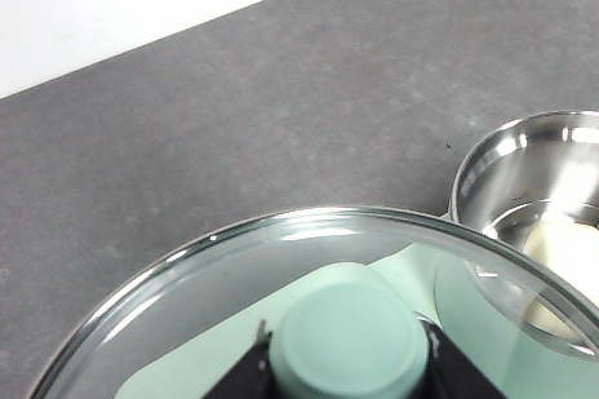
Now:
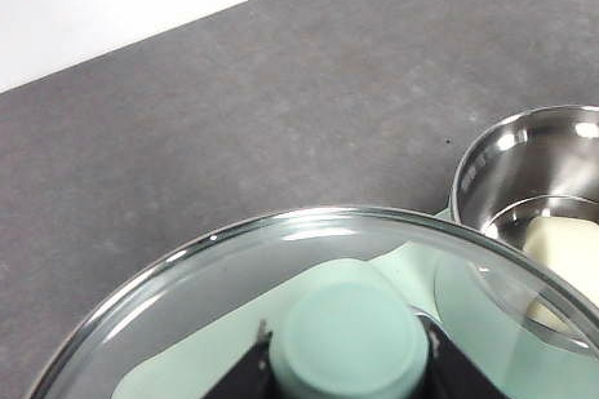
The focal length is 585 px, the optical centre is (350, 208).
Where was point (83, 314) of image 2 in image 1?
[82, 316]
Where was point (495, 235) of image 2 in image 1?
[495, 237]
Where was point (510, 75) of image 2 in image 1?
[510, 80]
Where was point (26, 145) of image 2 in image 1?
[27, 150]
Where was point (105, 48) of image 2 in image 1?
[106, 53]
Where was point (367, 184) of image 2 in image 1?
[367, 188]
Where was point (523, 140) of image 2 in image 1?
[523, 145]
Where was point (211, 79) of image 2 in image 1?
[211, 84]
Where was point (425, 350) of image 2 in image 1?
on the gripper
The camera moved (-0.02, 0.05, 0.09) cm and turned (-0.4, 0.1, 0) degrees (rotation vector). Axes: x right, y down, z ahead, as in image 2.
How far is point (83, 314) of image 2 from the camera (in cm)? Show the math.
Same point in image 1: (82, 316)
Lens distortion: small
Corrected for the turn = (82, 316) rotated by (0.4, -0.1, 0) degrees = (81, 312)
Disparity in x = 81 − 83 = -2 px, too small to triangulate
Estimated depth ≈ 41.9 cm
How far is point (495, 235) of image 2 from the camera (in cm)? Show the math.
Same point in image 1: (495, 237)
Lens distortion: small
Corrected for the turn = (495, 237) rotated by (0.4, -0.1, 0) degrees = (494, 233)
Disparity in y = 233 − 235 = -2 px, too small to triangulate
Estimated depth ≈ 35.8 cm
